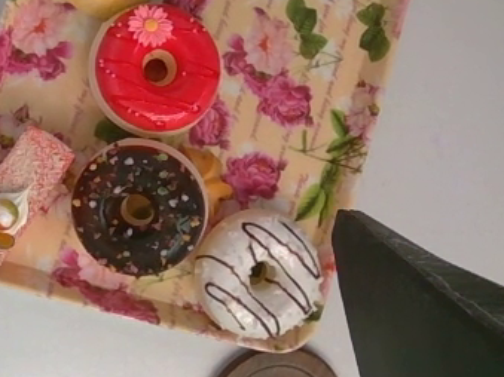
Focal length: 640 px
If this photo were flipped top-to-bottom, on which side of centre would the chocolate donut @ column 137, row 198 be: right or left?
left
The chocolate donut @ column 137, row 198 never gets reached by a sideways scan starting at the image centre if the scan goes which way, right or left?
right
Counting pixel columns from the left edge, does the red donut @ column 155, row 54 come after the middle column?
no
